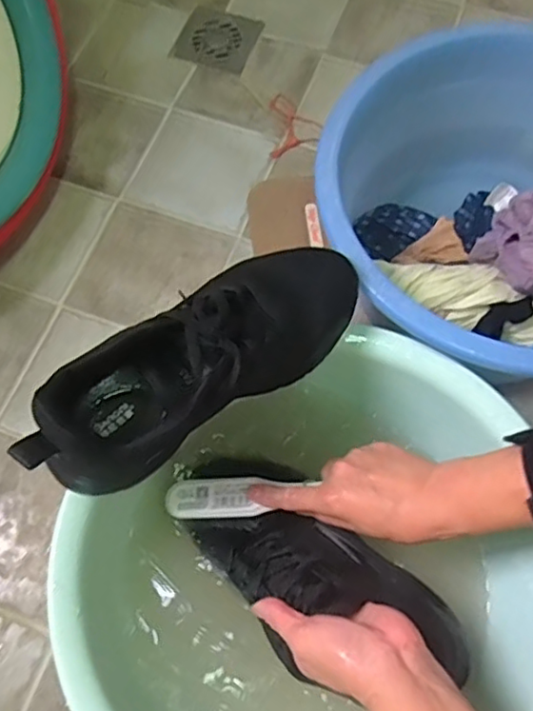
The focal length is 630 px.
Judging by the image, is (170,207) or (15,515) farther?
(170,207)

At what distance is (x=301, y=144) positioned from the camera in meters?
0.787

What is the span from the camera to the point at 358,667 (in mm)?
392

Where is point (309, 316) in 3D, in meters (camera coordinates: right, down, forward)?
(0.033, -0.030, 0.492)

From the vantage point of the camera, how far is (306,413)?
59.8 centimetres

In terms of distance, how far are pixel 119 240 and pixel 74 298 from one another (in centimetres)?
8.8

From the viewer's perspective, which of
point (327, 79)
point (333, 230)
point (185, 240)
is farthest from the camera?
point (327, 79)

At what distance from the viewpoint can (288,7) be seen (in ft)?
2.892

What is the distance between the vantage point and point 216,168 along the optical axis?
77.2 centimetres

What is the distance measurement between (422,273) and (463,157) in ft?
0.615

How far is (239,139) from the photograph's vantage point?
789 mm

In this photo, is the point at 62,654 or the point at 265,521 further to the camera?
the point at 265,521

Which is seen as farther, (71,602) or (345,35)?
(345,35)

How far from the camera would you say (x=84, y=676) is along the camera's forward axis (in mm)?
424

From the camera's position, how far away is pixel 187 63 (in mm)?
846

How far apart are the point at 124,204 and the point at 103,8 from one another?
32.6cm

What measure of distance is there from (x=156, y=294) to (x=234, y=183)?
0.172 metres

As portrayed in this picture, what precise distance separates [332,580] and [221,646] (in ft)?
0.380

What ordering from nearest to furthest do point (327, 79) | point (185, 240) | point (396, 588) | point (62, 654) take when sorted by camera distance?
point (62, 654) → point (396, 588) → point (185, 240) → point (327, 79)

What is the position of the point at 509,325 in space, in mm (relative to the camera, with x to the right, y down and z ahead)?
(221, -26, 584)

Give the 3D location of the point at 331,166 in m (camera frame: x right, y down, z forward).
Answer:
(0.057, -0.167, 0.569)

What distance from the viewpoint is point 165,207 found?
2.457 ft

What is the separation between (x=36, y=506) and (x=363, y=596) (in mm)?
339
